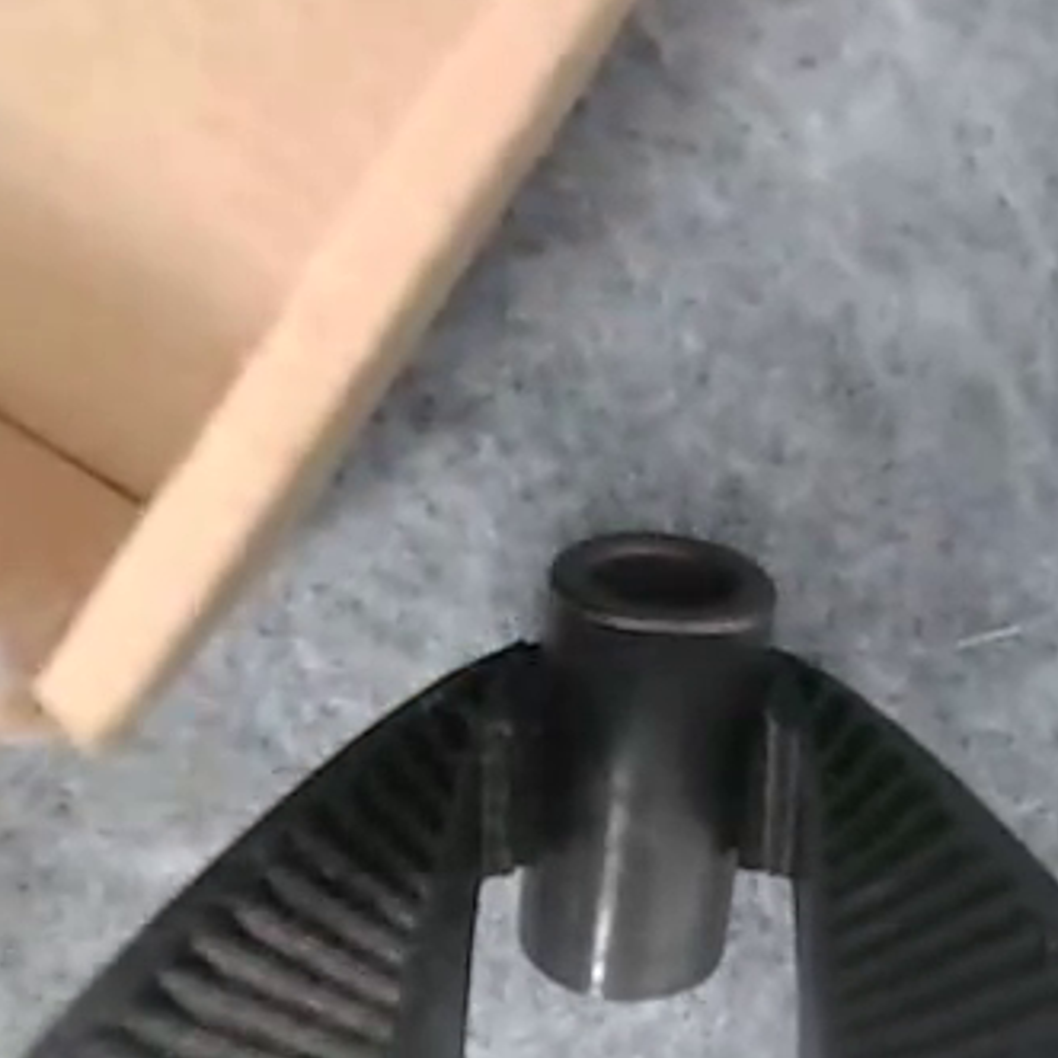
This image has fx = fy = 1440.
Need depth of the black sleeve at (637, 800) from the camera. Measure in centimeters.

Approximately 11cm.

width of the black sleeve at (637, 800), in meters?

Approximately 0.02m.

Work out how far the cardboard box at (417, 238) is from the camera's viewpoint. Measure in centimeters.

Approximately 8cm.

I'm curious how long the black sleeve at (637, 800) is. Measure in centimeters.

Approximately 4cm.

